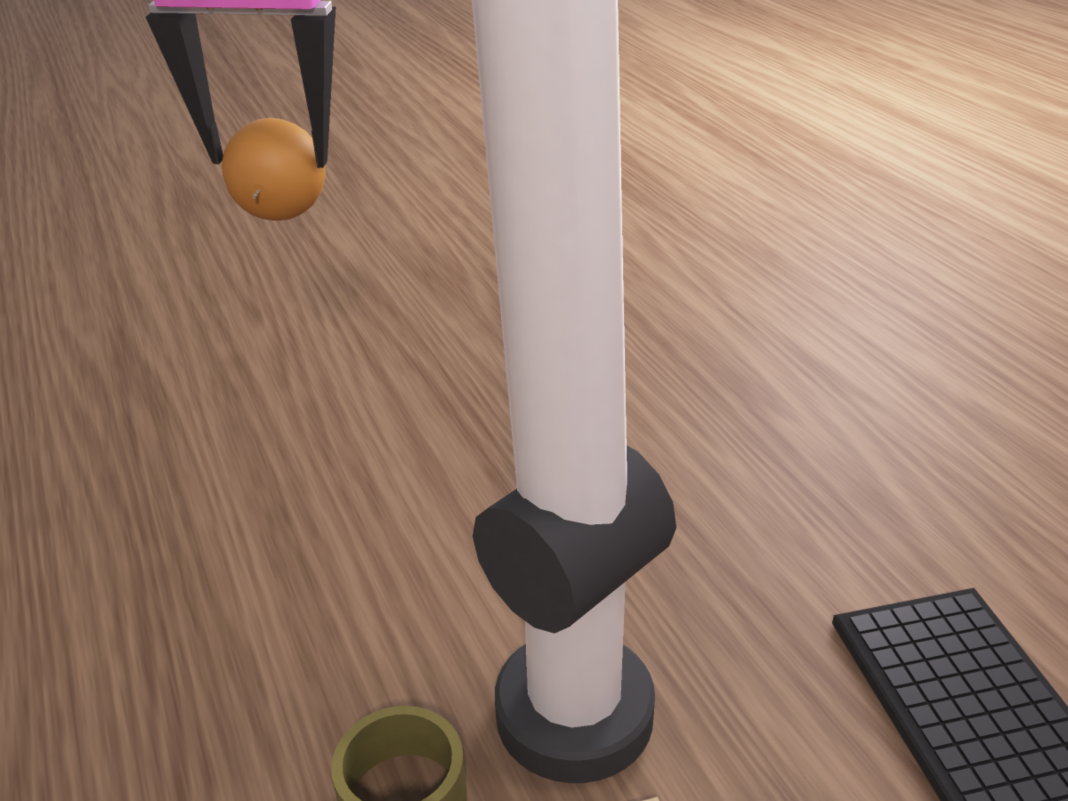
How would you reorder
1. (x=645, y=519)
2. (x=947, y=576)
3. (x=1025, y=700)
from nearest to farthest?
(x=645, y=519)
(x=1025, y=700)
(x=947, y=576)

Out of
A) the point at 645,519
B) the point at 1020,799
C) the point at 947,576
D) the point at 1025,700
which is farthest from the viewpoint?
the point at 947,576

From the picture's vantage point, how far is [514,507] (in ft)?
2.138

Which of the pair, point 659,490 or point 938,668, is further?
point 938,668

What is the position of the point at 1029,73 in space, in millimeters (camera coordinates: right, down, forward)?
(941, -622, 1991)

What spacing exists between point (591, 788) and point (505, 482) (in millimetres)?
352

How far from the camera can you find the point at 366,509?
1015 millimetres

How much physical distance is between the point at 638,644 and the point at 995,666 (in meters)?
0.280

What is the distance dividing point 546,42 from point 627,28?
75.56 inches

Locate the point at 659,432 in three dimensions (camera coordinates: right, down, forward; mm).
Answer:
(132, 33, 1105)

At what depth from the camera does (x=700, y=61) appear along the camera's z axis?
2.089 metres

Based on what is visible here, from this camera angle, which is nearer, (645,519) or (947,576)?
(645,519)

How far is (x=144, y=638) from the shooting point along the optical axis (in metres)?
0.887

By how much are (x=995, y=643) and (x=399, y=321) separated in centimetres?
76.5

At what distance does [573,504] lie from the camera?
0.641m

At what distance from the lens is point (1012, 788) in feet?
2.421

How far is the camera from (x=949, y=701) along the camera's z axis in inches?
31.32

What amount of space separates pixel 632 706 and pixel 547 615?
5.99 inches

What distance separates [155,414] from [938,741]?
2.765 ft

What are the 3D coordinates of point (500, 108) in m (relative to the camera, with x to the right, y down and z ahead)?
(-0.016, -0.145, 0.518)

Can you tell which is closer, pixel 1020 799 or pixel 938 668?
pixel 1020 799

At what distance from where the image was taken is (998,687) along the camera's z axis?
0.808m

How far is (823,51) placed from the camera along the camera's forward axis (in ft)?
6.979
